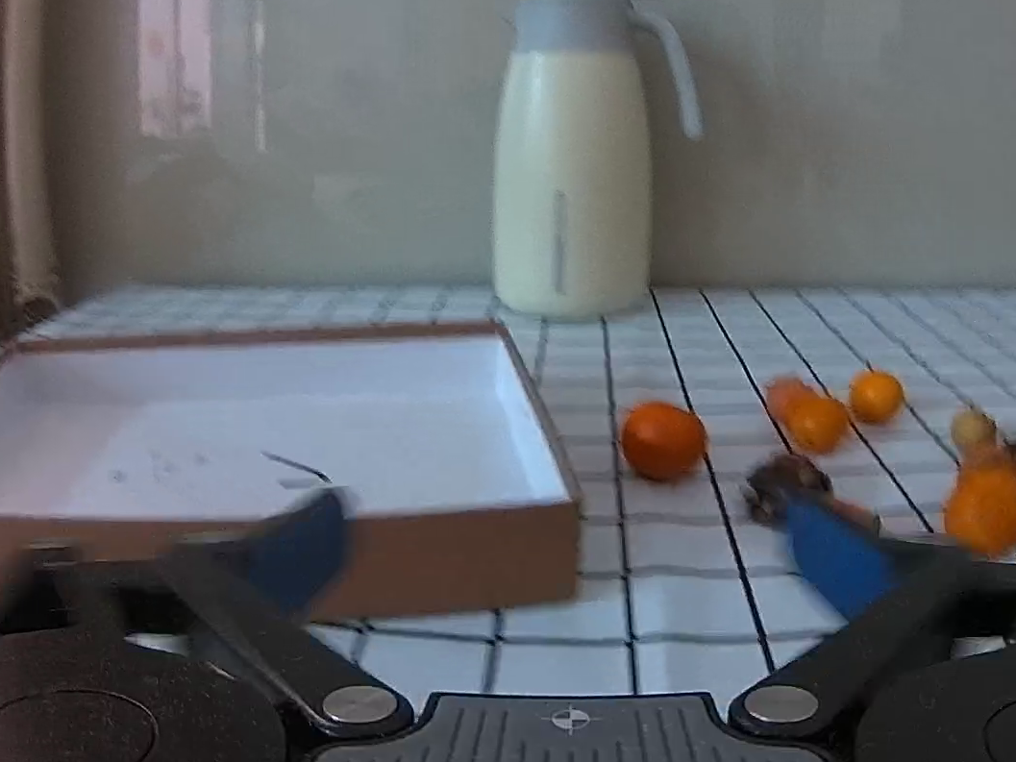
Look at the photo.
Which sits in front relative to the camera, the shallow brown box or the cream thermos jug? -> shallow brown box
Does the width of the round orange seen at (659, 434) exceed 6 centimetres? Return a boolean. -> False
Could you work out the distance between the round orange seen at (659, 434) and the shallow brown box seen at (115, 448)? Use cm. Digits only. -> 29.9
What's the distance to the round orange seen at (659, 434) from the camera position? Use cm. Digits only. -> 33.5
